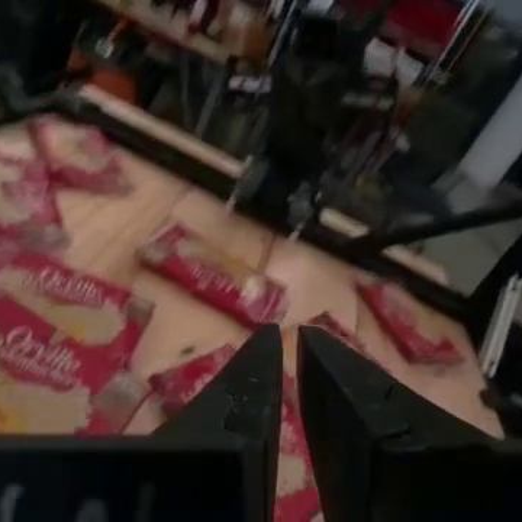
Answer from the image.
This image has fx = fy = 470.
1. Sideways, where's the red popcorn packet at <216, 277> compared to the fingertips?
Left by 0.050 m.
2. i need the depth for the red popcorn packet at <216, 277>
About 0.533 m.
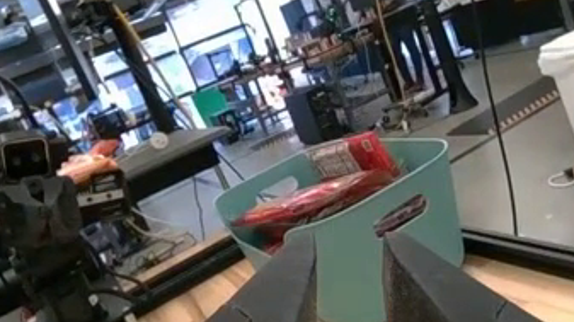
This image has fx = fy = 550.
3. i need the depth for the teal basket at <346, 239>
About 0.463 m.
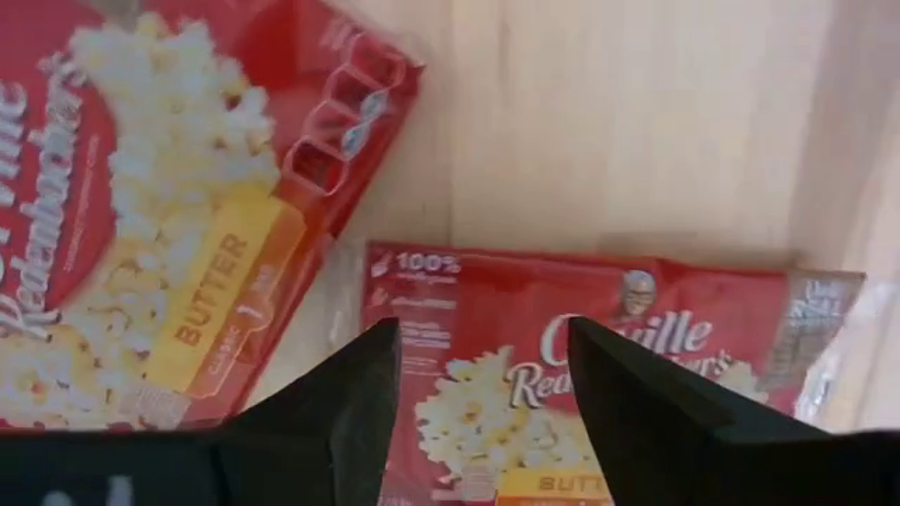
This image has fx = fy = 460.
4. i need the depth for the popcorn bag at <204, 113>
About 0.100 m.
